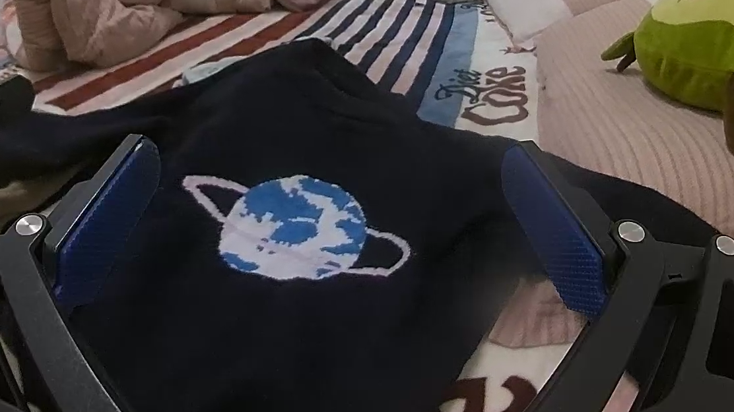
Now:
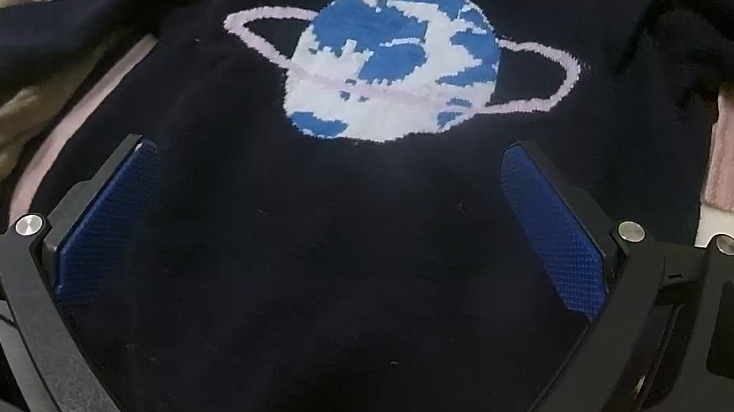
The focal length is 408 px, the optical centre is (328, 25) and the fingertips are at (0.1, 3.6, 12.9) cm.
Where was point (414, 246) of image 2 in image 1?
[290, 339]
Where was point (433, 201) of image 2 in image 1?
[305, 316]
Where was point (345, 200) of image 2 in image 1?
[252, 308]
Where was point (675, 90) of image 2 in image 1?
[479, 273]
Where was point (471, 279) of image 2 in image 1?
[321, 361]
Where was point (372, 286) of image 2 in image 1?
[262, 358]
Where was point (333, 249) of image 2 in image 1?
[240, 334]
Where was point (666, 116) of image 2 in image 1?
[465, 290]
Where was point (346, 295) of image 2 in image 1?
[245, 360]
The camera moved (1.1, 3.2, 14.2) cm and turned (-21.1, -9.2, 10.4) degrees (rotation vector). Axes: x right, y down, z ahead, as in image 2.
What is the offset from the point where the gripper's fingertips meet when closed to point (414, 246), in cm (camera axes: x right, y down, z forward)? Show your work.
Match in image 1: (290, 339)
Lens distortion: too large to triangulate
Depth by eye ~ 16.1 cm
Right of the camera ~ 3.9 cm
Down from the camera ~ 9.9 cm
Offset = (right, down, depth) - fingertips = (3.9, 9.9, 16.1) - (0.1, 3.6, 12.9) = (3.8, 6.3, 3.2) cm
Between the fingers? no
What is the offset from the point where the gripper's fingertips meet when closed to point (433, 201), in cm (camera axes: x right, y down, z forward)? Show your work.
Match in image 1: (305, 316)
Lens distortion: too large to triangulate
Depth by eye ~ 17.3 cm
Right of the camera ~ 4.9 cm
Down from the camera ~ 8.2 cm
Offset = (right, down, depth) - fingertips = (4.9, 8.2, 17.3) - (0.1, 3.6, 12.9) = (4.8, 4.6, 4.4) cm
Between the fingers? no
